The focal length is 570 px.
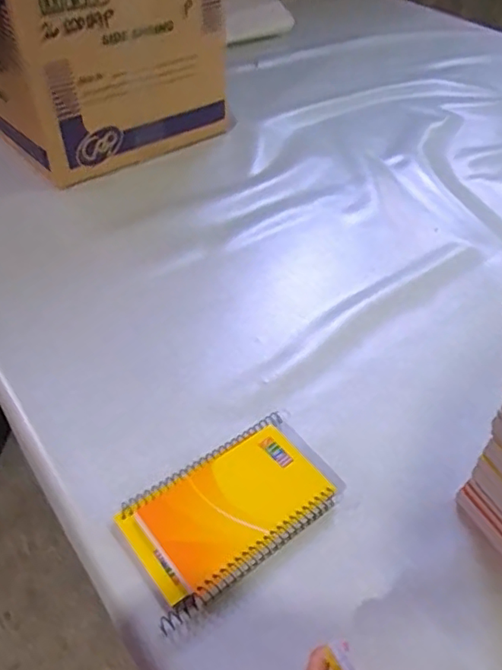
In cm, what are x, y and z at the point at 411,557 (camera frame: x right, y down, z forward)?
(11.8, 16.4, 41.2)

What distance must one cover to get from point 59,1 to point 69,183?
0.672 feet

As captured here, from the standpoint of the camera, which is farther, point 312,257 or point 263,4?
point 263,4

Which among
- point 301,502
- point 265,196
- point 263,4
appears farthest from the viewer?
point 263,4

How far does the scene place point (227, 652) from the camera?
36.6 centimetres

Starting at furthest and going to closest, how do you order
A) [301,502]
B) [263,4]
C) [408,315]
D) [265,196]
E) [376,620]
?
[263,4], [265,196], [408,315], [301,502], [376,620]

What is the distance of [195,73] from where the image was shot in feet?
2.532

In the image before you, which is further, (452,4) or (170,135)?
(452,4)

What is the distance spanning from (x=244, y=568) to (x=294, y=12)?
1.158m

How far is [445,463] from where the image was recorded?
475mm

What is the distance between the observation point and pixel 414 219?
0.723 meters

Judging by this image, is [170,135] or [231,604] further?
[170,135]

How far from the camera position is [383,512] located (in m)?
0.438

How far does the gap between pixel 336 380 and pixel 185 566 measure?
22.2cm

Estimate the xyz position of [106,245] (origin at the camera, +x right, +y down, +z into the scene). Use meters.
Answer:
(-0.171, -0.106, 0.688)

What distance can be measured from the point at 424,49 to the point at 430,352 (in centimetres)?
79.5

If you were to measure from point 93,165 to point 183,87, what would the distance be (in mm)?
161

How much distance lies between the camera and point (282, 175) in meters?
0.786

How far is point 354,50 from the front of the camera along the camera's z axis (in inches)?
44.01

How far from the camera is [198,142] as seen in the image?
0.828 meters

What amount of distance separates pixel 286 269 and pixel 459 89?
62.1 cm

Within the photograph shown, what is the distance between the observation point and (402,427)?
19.72 inches

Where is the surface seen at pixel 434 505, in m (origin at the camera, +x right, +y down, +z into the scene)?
(0.146, 0.135, 0.445)
